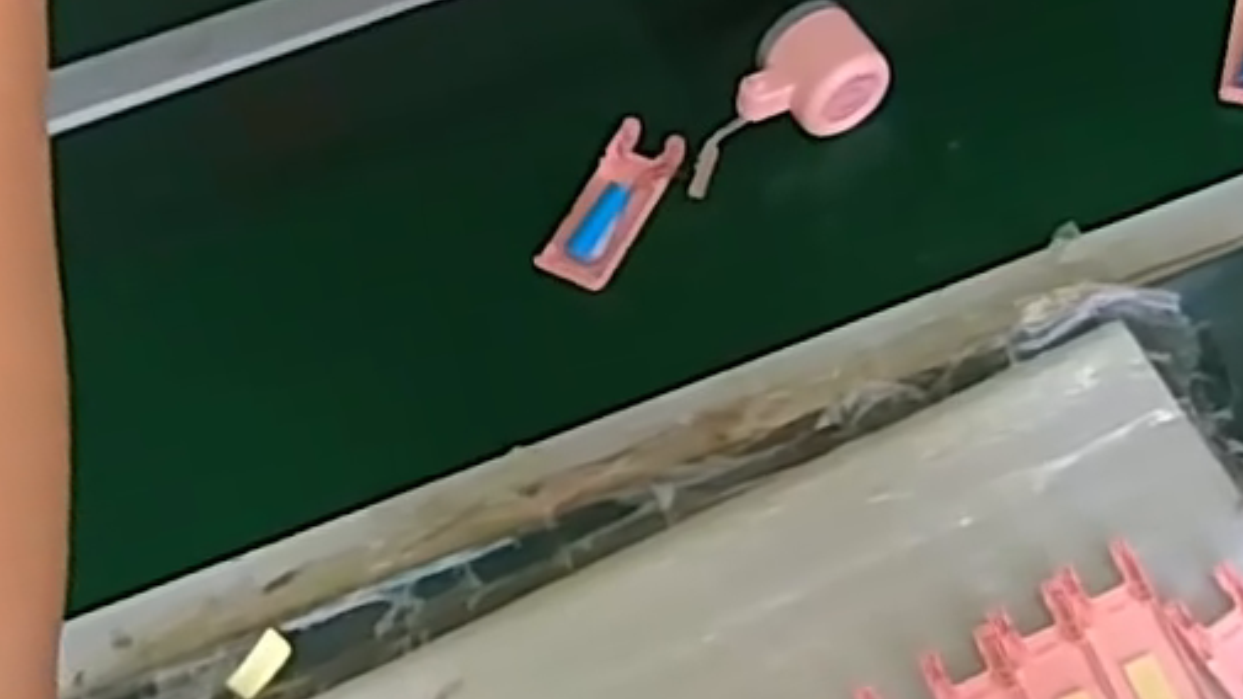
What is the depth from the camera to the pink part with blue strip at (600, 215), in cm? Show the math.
Edges: (680, 135), (580, 289)
Actual size across the line of sight: about 10.4 cm
Size in the image = sqrt((680 - 580)^2 + (289 - 135)^2) = 184 px
Focal length: about 1410 px
Depth = focal length * actual size / size in the image = 1410 * 10.4 / 184 = 79.7 cm
